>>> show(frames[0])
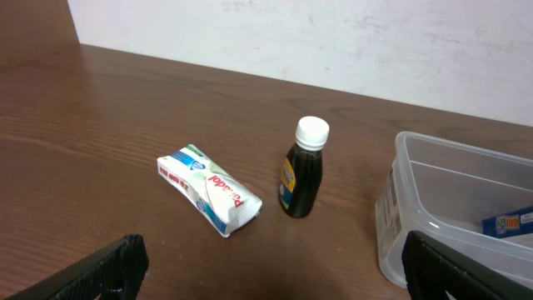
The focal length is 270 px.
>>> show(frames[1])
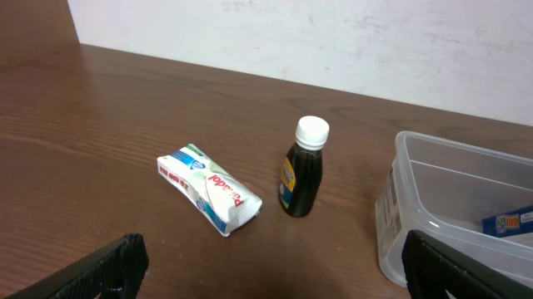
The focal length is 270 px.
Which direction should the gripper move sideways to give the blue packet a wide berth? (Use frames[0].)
left
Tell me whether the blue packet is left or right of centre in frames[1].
right
